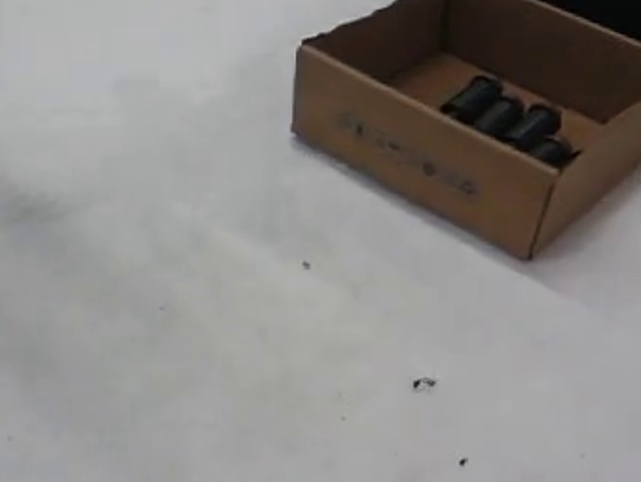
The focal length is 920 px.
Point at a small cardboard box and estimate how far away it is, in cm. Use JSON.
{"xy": [410, 147], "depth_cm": 45.8}
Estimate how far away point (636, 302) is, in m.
0.44
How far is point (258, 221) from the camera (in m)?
0.45
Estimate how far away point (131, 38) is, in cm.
56.1
